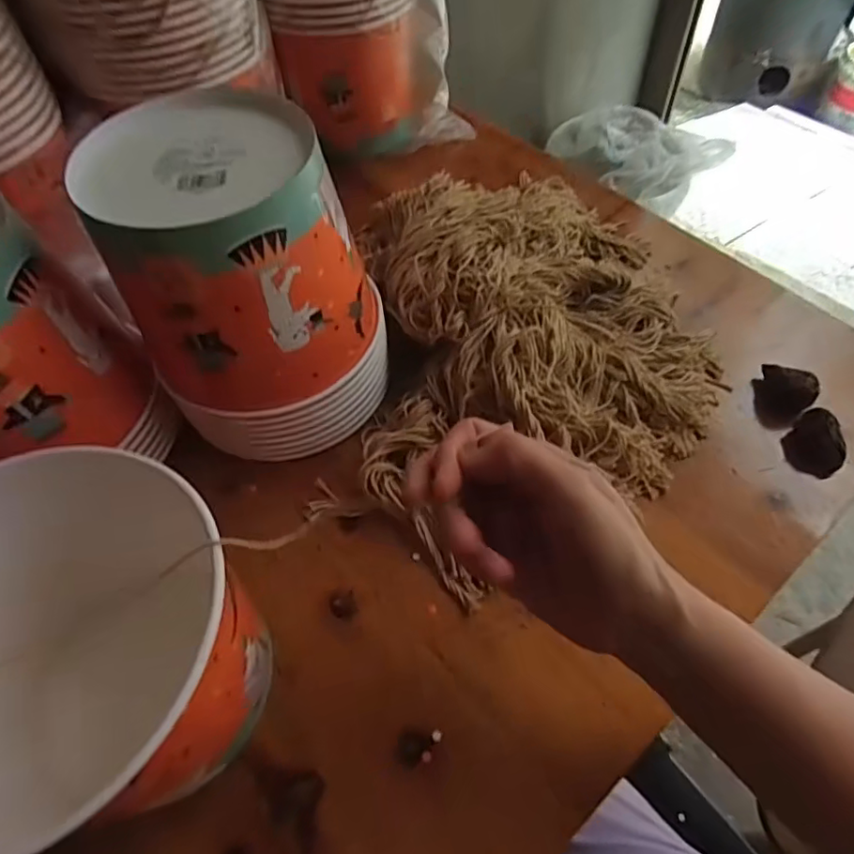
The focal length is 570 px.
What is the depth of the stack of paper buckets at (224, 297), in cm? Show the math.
Edge pixels: (156, 97), (330, 446)
Physical size ~ 25.4 cm
Size in the image = sqrt((330 - 156)**2 + (446 - 97)**2) = 390 px
Distance = focal length * physical size / size in the image = 570 * 25.4 / 390 = 37.1 cm
